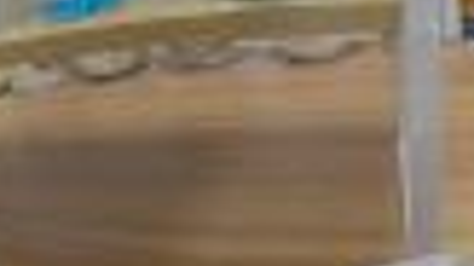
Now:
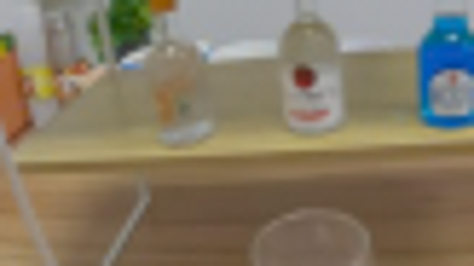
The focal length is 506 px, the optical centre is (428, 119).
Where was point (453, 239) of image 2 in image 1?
[218, 217]
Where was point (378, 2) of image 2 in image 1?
out of view
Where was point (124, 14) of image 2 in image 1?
out of view
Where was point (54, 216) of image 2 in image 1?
out of view
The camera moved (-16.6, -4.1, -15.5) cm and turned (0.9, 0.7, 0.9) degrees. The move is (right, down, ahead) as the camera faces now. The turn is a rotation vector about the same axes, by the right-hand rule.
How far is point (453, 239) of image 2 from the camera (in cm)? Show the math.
Same point in image 1: (218, 217)
Lens distortion: too large to triangulate
Estimated depth ≈ 46.5 cm
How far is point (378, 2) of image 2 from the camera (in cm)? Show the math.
Same point in image 1: out of view, so can't triangulate
Estimated depth ≈ 208.6 cm
